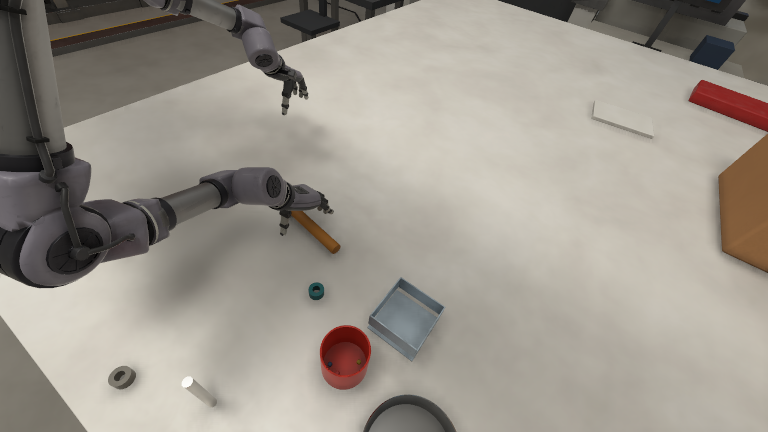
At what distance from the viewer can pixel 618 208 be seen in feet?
3.616

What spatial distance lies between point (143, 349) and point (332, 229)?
1.574 feet

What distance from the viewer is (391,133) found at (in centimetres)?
123.8

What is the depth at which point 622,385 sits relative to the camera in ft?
2.343

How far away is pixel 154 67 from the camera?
2.944m

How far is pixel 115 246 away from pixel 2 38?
219 mm

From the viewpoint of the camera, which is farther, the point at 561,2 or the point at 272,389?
the point at 561,2

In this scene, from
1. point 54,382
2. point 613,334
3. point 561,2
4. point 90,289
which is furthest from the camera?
point 561,2

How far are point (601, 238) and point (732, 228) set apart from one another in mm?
431

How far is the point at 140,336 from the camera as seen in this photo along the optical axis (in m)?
0.668

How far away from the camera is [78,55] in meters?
2.931

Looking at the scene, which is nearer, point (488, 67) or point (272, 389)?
point (272, 389)

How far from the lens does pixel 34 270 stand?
32.8 cm

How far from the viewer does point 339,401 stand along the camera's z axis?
0.632 m

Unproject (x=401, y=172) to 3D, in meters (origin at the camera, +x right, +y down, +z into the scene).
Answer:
(0.059, -0.146, 1.097)

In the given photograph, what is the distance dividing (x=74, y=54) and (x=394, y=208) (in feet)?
12.151

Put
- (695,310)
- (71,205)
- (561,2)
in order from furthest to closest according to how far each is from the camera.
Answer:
(561,2) → (695,310) → (71,205)

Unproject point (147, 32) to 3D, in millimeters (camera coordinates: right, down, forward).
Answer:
(-2418, -1876, 3345)

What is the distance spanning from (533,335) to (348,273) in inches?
18.24

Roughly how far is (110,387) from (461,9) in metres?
2.713

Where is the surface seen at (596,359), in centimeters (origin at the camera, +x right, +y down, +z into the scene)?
(48.5, 32.7, 74.6)

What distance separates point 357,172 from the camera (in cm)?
107.2

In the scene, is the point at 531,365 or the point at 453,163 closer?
the point at 531,365
